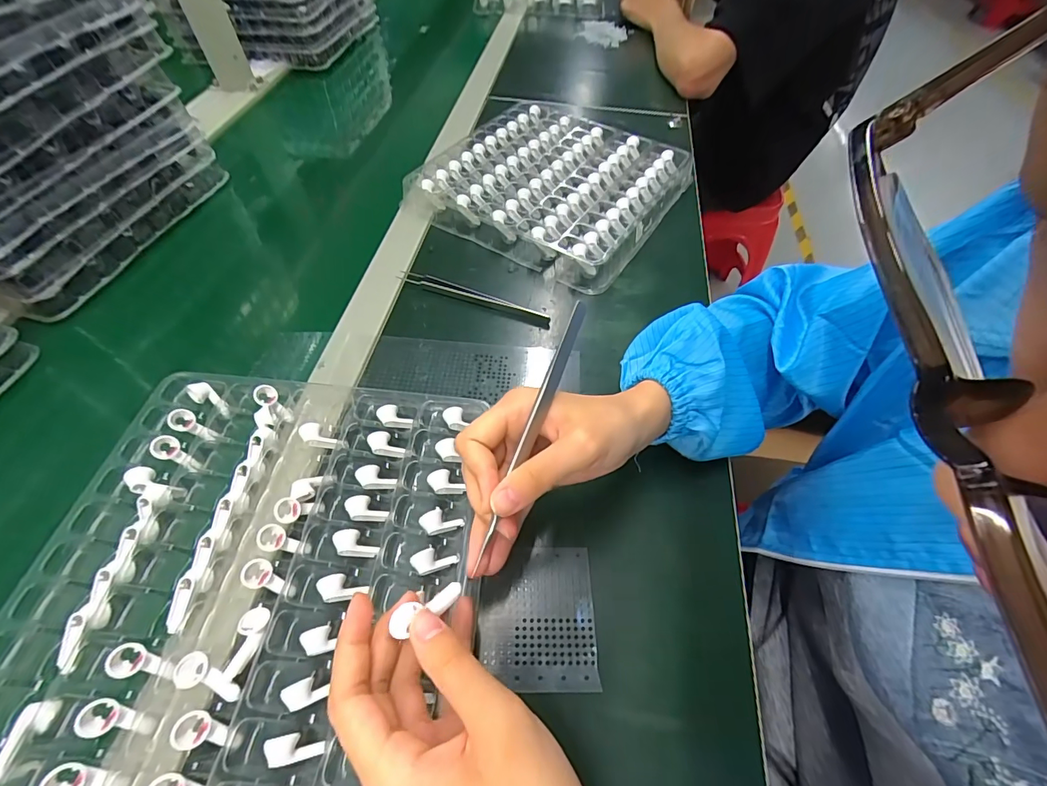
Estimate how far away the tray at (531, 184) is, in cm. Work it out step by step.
Opposite edges: (425, 161), (634, 255)
Physical size parallel to the image plane ≈ 26.6 cm
Apparent size = √((634 − 425)² + (255 − 161)²) = 229 px
Focal length ≈ 440 px
Depth = focal length × physical size / apparent size = 440 × 26.6 / 229 = 51.1 cm
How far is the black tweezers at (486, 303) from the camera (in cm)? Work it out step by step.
Opposite edges: (404, 274), (550, 323)
Physical size parallel to the image plane ≈ 14.7 cm
Apparent size = √((550 − 404)² + (323 − 274)²) = 154 px
Depth = focal length × physical size / apparent size = 440 × 14.7 / 154 = 42.0 cm
